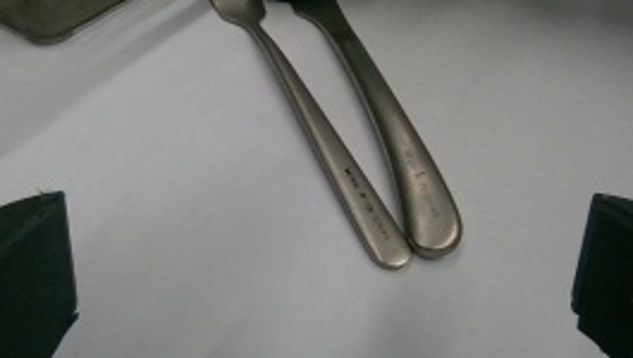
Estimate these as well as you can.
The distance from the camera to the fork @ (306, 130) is 19.3 cm.
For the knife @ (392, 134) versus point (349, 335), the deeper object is the knife @ (392, 134).
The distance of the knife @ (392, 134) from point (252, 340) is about 9.3 cm.
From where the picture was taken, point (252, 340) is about 13.9 cm away.
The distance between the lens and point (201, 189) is 17.0 cm.
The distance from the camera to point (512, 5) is 28.4 cm.
